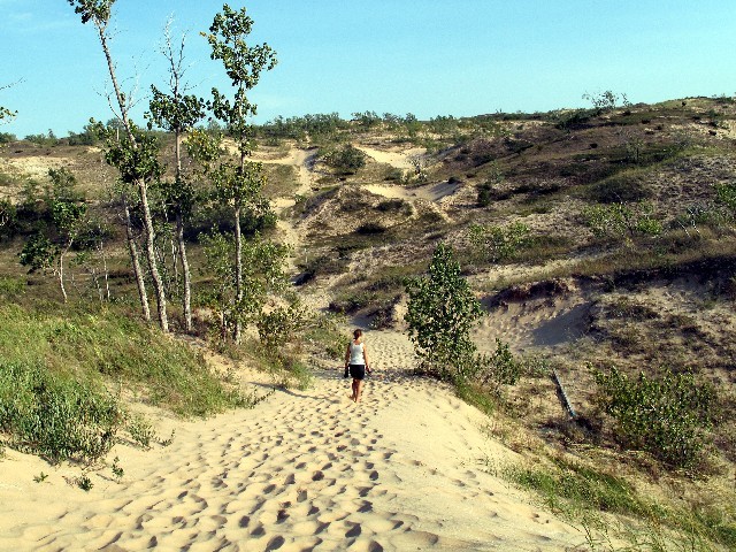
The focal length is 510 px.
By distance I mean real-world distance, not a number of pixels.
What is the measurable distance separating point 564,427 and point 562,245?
1793 cm

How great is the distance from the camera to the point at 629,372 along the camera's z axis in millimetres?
13180

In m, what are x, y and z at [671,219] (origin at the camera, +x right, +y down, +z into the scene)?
(15.75, -2.96, 26.66)

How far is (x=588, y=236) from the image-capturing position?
2697 cm

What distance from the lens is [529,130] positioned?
56094 millimetres

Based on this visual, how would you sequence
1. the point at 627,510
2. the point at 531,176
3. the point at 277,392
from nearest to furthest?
the point at 627,510 → the point at 277,392 → the point at 531,176

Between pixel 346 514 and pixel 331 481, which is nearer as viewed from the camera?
pixel 346 514

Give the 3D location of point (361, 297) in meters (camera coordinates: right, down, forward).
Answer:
(-0.31, 1.04, 24.98)

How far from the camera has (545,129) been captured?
54.9 m

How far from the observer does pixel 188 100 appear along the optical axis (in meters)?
13.6

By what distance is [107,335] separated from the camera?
10.0m

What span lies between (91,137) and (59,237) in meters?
28.4

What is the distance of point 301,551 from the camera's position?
13.2ft

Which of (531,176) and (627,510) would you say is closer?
(627,510)

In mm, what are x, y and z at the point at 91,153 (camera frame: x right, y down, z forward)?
(-32836, -14541, 60906)

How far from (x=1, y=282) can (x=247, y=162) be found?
367 inches

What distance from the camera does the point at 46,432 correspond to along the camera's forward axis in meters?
5.65

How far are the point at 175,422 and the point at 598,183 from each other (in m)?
32.7

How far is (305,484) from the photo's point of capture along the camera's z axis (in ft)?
18.9

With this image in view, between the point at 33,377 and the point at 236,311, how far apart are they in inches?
264

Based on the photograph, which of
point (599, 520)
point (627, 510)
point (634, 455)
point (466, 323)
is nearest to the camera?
point (599, 520)

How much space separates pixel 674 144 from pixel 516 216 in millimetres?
18017
